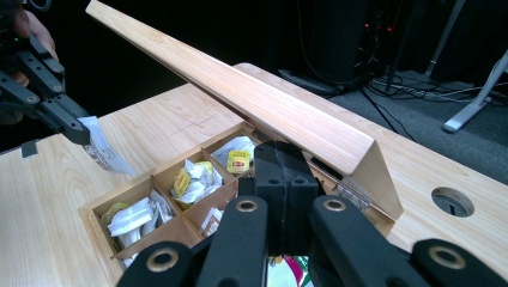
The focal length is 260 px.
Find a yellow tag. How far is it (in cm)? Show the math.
Position in the image: (239, 157)
Edges: (228, 162), (248, 162)
Apparent span = 248 - 228 = 20 px
Physical span: about 2.6 cm
Distance = focal length * physical span / apparent span = 260 * 2.6 / 20 = 33.8 cm
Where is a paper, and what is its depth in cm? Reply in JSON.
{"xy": [100, 150], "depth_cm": 21.6}
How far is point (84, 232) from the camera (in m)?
0.332
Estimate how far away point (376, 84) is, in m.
1.844
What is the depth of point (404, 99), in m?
1.692
